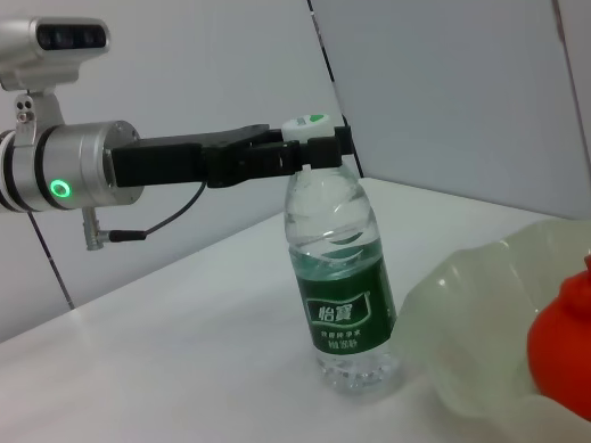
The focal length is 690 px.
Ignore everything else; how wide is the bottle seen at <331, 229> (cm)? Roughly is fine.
6 cm wide.

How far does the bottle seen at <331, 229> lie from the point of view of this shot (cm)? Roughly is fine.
Depth: 43 cm.

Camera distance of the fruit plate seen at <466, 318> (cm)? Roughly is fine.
46 cm or so.

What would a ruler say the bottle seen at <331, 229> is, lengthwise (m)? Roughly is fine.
0.15 m or so.

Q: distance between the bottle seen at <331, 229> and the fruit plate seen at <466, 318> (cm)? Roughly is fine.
That's roughly 11 cm.

